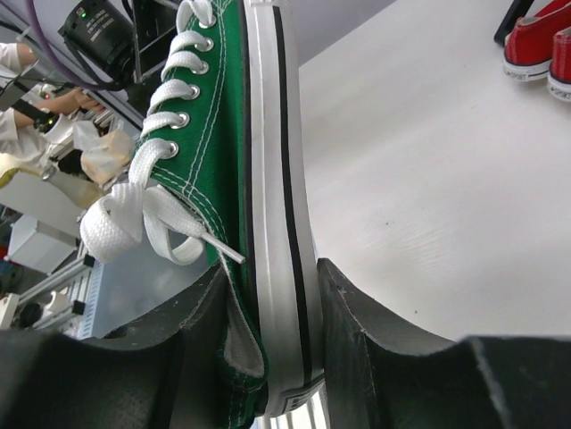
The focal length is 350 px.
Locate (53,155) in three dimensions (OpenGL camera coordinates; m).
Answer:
(-0.920, 0.243, -1.369)

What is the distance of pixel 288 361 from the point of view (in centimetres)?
12.4

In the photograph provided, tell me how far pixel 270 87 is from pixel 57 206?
265.3 cm

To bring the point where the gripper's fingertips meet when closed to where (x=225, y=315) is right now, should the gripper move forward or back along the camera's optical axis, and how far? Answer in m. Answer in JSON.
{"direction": "back", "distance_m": 0.037}

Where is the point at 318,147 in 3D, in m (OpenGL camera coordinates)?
(0.058, 0.120, -0.604)

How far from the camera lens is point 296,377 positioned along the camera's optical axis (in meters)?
0.12

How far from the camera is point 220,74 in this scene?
0.592 ft

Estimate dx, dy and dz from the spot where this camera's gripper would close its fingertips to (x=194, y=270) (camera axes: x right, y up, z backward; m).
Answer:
(-0.157, -0.073, -0.470)

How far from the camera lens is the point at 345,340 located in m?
0.08

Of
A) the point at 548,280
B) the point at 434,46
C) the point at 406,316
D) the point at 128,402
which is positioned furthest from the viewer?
the point at 434,46

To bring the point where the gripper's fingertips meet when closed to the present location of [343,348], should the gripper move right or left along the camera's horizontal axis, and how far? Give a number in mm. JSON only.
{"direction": "right", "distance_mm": 18}

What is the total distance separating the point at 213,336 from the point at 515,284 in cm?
36.0

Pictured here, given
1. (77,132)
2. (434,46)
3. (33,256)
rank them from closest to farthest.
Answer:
1. (434,46)
2. (77,132)
3. (33,256)

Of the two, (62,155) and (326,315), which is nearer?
(326,315)

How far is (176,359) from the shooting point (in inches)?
2.44

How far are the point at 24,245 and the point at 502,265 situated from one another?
3.12 m

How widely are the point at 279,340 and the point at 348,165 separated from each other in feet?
1.49

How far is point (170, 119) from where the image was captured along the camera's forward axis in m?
0.17

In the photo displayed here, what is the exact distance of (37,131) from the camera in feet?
4.45

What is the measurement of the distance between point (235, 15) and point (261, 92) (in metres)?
0.05

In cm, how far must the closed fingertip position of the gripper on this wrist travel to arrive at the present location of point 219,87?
9.6

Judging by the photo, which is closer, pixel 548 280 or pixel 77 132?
pixel 548 280

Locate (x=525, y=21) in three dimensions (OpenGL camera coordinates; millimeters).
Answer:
(255, 208, -369)

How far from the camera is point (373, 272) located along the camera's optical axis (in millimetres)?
439

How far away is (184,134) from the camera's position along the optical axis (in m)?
0.17

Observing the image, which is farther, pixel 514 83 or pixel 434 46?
pixel 434 46

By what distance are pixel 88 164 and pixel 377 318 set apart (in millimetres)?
1078
